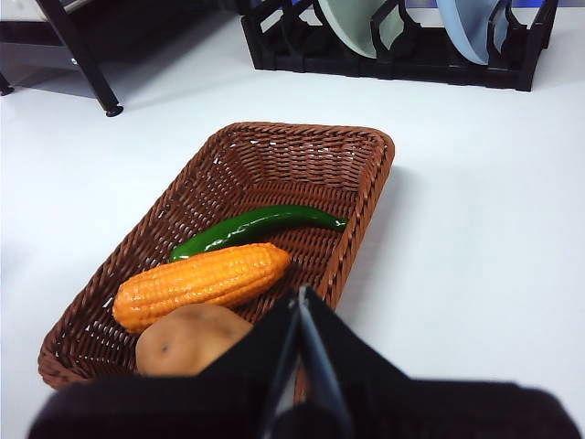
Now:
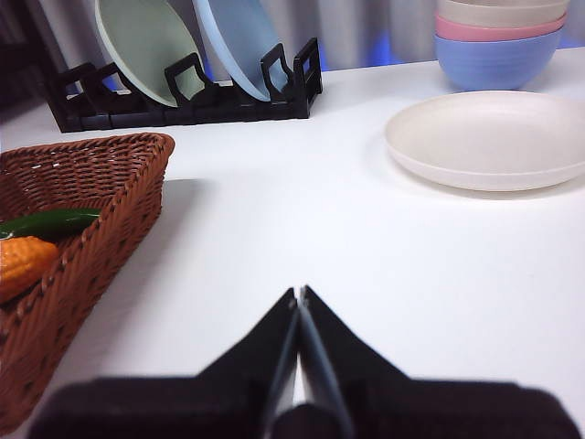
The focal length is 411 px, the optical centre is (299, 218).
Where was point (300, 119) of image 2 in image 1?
[519, 91]
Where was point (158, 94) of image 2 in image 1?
[357, 43]
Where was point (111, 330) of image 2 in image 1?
hidden
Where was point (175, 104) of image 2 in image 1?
[374, 55]
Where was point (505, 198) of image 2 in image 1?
out of view
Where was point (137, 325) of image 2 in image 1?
hidden
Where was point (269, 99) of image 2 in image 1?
[486, 63]
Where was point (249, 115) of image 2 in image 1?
[456, 77]
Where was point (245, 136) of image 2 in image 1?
[451, 109]
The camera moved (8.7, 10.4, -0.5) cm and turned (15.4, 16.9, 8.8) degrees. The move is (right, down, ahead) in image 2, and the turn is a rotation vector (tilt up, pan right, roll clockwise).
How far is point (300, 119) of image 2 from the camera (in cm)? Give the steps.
In image 1: (519, 91)
Lens distortion: small
Without the rotation = (519, 91) rotated by (-15.4, -16.9, -8.8) degrees = (364, 193)
Parallax in y = 193 − 119 = 74 px
Pixels from centre = 193 − 218 = -25 px
Depth = (focal length × move down − pixels from centre × move ahead) / parallax = (411 × 10.4 − (-25) × (-0.5)) / 74 = (4274.4 − 12.5) / 74 = 4261.9 / 74 = 57.6 cm
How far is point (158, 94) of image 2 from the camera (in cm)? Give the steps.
In image 1: (357, 43)
Lens distortion: small
Without the rotation = (357, 43) rotated by (-15.4, -16.9, -8.8) degrees = (217, 165)
Parallax in y = 165 − 94 = 71 px
Pixels from centre = 165 − 218 = -53 px
Depth = (focal length × move down − pixels from centre × move ahead) / parallax = (411 × 10.4 − (-53) × (-0.5)) / 71 = (4274.4 − 26.5) / 71 = 4247.9 / 71 = 59.8 cm
